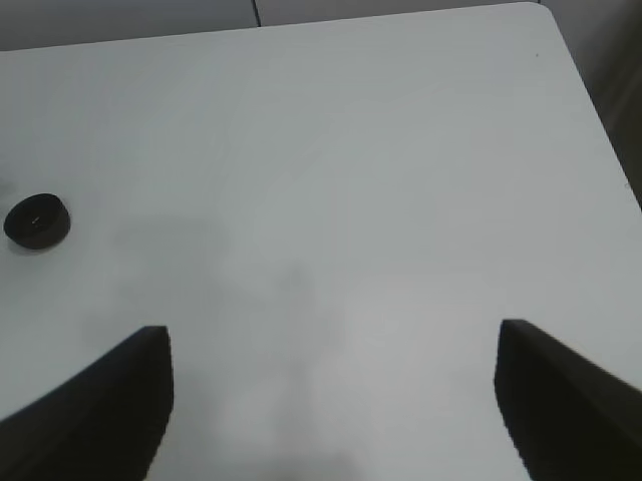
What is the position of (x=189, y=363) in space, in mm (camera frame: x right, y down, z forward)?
(-95, 101, 363)

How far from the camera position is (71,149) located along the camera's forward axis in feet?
1.612

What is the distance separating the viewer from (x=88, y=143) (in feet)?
1.622

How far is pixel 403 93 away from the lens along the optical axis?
1.667 ft

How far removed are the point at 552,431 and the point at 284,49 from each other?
0.526 m

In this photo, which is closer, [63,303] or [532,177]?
[63,303]

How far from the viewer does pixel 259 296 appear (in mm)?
390

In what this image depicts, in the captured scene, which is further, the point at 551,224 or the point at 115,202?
the point at 115,202

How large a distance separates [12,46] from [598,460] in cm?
79.4

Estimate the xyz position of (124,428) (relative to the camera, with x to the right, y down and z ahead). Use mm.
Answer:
(-37, 39, 96)

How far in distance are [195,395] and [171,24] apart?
1.600ft

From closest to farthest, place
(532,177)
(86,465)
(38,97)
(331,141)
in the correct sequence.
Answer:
(86,465), (532,177), (331,141), (38,97)

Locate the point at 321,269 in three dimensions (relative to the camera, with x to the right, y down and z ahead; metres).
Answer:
(0.000, 0.037, 0.400)

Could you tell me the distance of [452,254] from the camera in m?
0.400

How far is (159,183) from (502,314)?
0.311 metres

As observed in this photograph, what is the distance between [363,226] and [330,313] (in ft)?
0.270

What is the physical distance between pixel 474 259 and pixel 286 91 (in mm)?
260

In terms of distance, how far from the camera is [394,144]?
0.470 m

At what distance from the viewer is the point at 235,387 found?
0.351m

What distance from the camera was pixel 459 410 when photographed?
0.333 metres

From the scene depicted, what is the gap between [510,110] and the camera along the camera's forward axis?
0.485 metres

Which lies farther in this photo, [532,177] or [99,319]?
[532,177]

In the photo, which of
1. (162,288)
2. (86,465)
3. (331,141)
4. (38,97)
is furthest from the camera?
(38,97)
